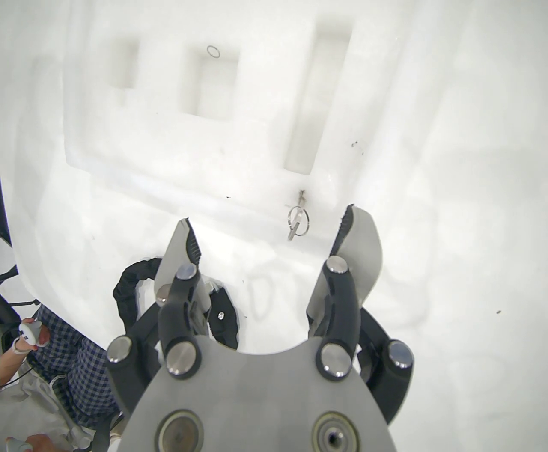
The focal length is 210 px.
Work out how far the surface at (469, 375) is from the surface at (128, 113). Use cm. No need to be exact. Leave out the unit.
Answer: 42
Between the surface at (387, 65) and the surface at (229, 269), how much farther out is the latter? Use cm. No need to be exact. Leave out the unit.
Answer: 11
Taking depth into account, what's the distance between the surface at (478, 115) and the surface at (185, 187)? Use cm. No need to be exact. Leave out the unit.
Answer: 24
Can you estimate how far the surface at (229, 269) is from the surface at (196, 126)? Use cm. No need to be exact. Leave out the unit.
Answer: 15
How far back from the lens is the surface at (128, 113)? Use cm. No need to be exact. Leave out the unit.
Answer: 19
